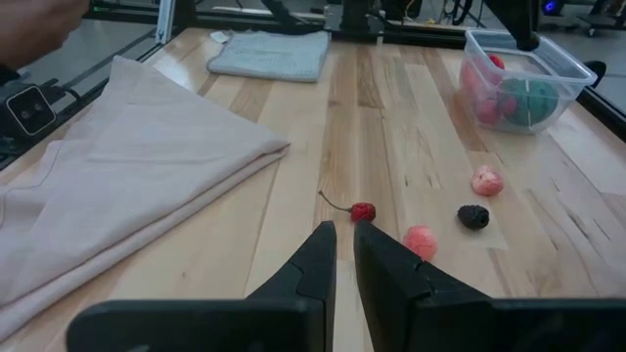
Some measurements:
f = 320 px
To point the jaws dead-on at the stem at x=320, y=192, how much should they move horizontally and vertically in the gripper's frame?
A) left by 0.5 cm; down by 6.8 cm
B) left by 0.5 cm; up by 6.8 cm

A)

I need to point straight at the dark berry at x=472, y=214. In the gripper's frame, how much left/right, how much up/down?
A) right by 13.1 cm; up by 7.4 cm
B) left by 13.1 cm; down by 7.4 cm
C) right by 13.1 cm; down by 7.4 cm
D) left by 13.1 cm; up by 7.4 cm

C)

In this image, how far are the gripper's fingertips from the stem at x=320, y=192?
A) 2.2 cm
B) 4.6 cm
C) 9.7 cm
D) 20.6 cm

D)

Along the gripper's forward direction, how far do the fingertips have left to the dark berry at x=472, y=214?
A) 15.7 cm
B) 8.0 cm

A)

